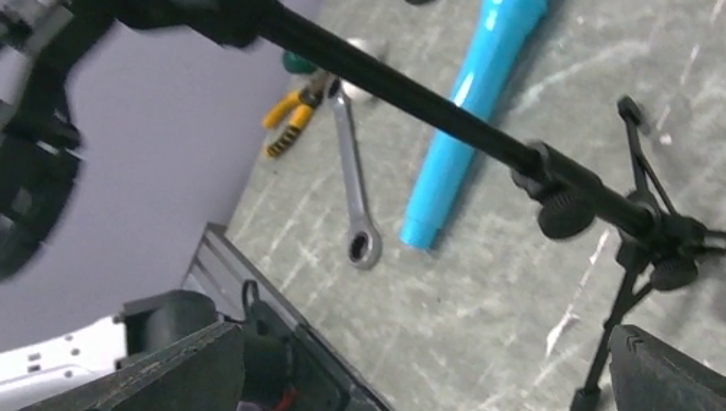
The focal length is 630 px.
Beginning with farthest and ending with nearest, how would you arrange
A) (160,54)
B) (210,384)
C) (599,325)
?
(160,54) → (599,325) → (210,384)

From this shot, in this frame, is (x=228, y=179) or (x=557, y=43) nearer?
(x=557, y=43)

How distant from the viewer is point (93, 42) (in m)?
0.156

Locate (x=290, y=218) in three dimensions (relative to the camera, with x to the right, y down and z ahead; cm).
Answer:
(-7.5, 1.5, 69.0)

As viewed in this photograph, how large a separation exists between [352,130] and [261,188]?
0.175 metres

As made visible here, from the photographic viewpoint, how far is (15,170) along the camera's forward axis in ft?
0.512

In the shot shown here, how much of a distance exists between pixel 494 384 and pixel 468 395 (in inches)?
0.95

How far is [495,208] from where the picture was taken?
457mm

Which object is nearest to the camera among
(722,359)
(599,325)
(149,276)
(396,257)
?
(722,359)

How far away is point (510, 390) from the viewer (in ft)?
1.304

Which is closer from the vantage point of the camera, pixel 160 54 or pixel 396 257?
pixel 396 257

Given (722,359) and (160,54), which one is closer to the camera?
(722,359)

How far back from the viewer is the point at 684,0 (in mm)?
381

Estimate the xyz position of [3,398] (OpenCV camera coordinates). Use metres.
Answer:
(-0.261, 0.143, 0.485)

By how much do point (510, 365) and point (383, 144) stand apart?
0.262 metres

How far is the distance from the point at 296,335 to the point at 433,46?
299 millimetres

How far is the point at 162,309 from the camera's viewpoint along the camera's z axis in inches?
20.46

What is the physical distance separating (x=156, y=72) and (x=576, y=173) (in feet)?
2.036

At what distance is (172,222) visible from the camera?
0.813 meters

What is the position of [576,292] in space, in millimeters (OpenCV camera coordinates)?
(135, 54, 379)

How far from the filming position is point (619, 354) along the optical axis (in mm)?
132

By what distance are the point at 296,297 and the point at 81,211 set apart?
291 millimetres

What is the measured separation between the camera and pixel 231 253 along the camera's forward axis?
772 mm
